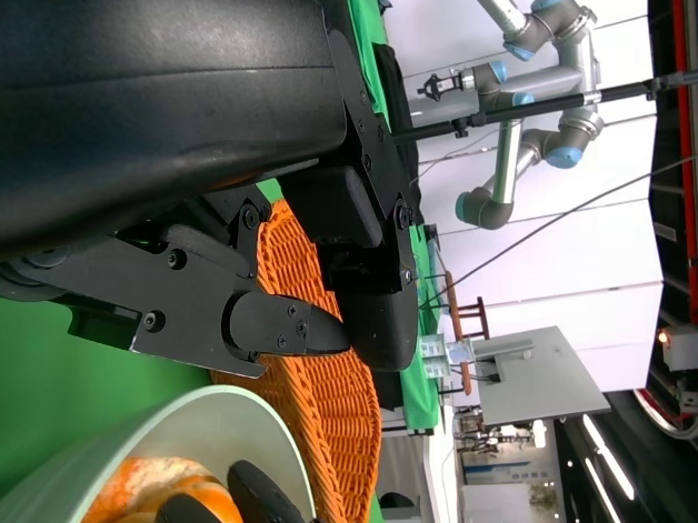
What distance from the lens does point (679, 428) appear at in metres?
4.066

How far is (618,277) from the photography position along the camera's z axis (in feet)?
6.177

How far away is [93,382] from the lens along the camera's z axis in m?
0.243

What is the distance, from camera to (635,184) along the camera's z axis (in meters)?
1.778

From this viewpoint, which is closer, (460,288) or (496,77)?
(496,77)

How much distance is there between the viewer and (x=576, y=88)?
1.481 meters

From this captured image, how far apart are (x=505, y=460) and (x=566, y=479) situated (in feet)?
2.289

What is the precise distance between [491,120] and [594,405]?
2.885ft

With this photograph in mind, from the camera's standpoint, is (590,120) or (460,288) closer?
(590,120)

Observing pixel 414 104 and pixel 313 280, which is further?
pixel 414 104

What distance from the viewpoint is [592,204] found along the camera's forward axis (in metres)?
1.826

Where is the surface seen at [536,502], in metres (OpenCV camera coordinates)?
(2.136, 2.754, 4.885)

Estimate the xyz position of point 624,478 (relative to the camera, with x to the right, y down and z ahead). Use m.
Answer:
(3.006, 2.371, 4.656)

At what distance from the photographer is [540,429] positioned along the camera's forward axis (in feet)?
15.476

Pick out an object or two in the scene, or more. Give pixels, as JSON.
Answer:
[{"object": "basket", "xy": [328, 416]}]

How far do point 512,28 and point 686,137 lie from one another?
2.611 m

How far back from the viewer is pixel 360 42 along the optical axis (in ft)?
2.913

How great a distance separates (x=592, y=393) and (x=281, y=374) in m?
1.247
